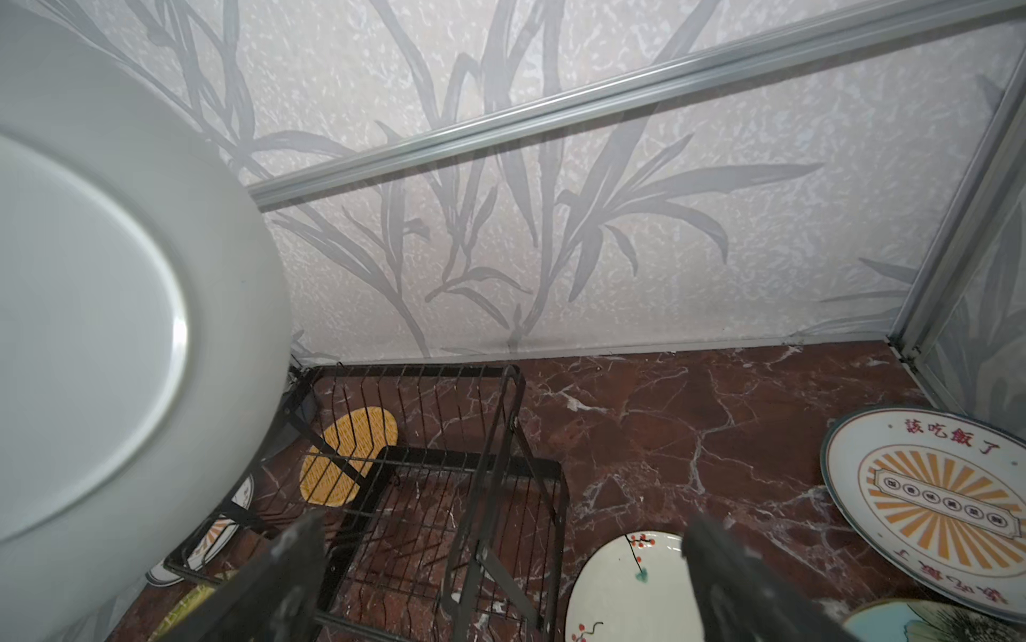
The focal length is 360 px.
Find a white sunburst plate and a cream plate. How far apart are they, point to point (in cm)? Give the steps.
White sunburst plate: at (924, 473), depth: about 39.4 cm
Cream plate: at (632, 598), depth: about 39.1 cm
Difference across the image: about 34.6 cm
Depth difference = 39.4 - 39.1 = 0.3 cm
Distance = sqrt(difference across the image^2 + depth difference^2) = sqrt(34.6^2 + 0.3^2) = 34.6 cm
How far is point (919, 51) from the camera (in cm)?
35.9
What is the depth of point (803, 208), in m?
0.471
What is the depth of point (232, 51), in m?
0.494
